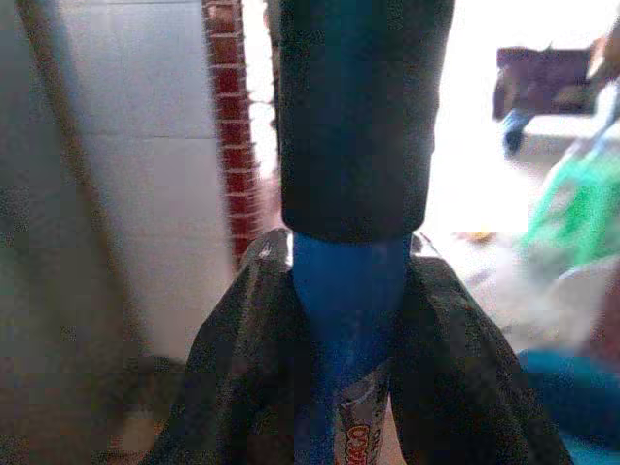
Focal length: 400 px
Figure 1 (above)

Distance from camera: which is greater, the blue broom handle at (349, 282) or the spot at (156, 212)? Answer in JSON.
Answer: {"estimate": "spot at (156, 212)"}
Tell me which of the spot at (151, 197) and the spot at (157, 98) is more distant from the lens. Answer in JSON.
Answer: {"estimate": "spot at (151, 197)"}
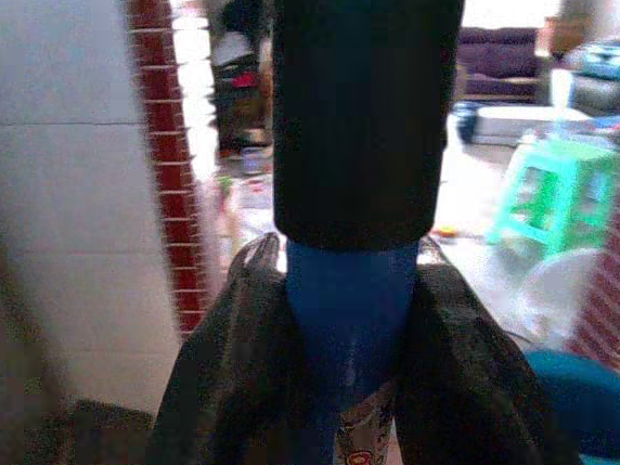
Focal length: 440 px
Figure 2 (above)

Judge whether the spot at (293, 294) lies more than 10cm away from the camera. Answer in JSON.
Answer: {"estimate": false}
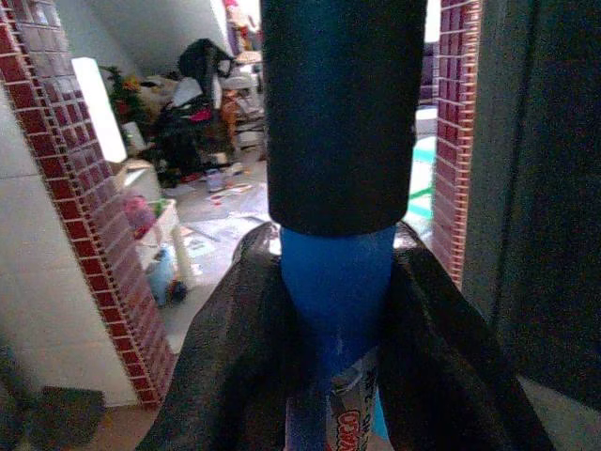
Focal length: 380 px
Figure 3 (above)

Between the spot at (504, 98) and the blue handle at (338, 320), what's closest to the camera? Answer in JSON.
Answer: {"estimate": "blue handle at (338, 320)"}
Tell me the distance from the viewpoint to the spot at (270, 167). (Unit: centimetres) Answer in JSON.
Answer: {"estimate_cm": 6.3}
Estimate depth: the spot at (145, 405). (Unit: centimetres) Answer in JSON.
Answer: {"estimate_cm": 100.7}
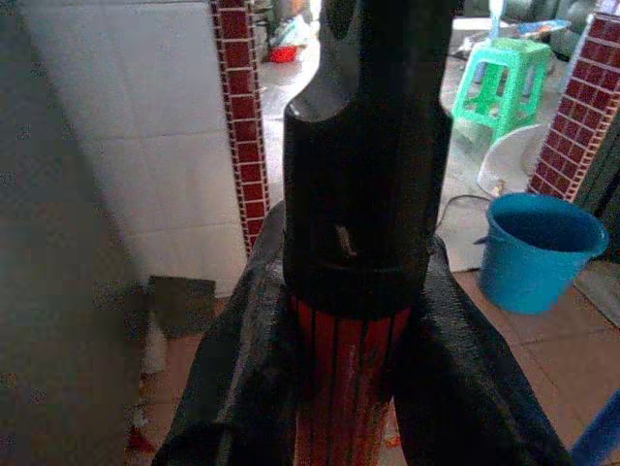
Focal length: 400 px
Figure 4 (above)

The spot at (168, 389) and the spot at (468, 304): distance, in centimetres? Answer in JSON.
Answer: {"estimate_cm": 87.0}
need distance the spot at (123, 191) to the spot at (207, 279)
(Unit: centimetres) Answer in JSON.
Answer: {"estimate_cm": 28.5}
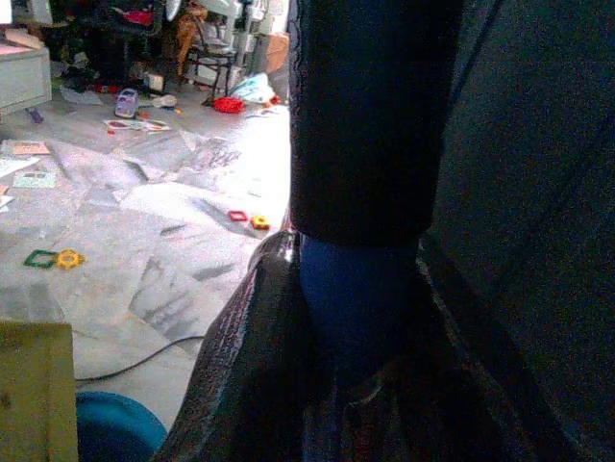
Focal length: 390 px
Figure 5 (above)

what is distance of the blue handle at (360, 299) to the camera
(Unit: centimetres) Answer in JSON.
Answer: {"estimate_cm": 6.4}
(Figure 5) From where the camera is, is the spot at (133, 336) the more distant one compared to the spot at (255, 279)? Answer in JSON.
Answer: {"estimate": true}
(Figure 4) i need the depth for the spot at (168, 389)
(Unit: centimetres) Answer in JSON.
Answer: {"estimate_cm": 80.9}
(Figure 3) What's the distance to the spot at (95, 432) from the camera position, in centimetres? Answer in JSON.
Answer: {"estimate_cm": 95.9}
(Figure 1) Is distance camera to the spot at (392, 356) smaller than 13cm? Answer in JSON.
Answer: {"estimate": true}
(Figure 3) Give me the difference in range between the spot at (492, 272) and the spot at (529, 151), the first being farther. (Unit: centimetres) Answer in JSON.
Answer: {"estimate_cm": 14.2}
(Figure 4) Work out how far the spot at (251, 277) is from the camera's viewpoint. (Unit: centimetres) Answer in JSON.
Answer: {"estimate_cm": 6.9}
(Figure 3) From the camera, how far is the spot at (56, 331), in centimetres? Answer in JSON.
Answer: {"estimate_cm": 92.1}
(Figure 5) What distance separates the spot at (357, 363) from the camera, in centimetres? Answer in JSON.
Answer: {"estimate_cm": 6.9}
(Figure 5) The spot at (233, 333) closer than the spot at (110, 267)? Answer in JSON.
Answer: {"estimate": true}
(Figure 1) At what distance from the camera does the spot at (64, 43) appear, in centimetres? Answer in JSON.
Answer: {"estimate_cm": 67.0}
